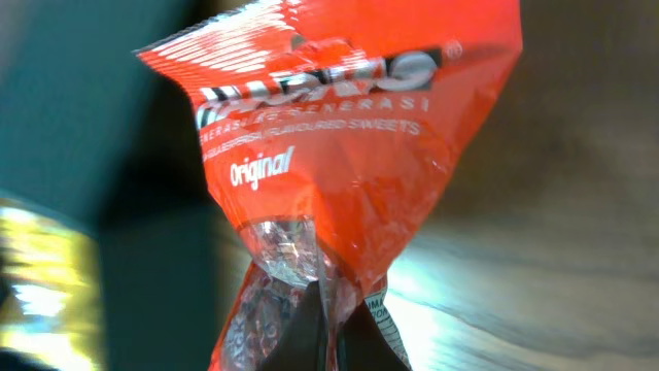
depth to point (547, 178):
0.13m
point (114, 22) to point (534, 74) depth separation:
0.06m
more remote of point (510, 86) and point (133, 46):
point (133, 46)
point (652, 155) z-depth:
0.11m
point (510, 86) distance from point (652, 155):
0.05m
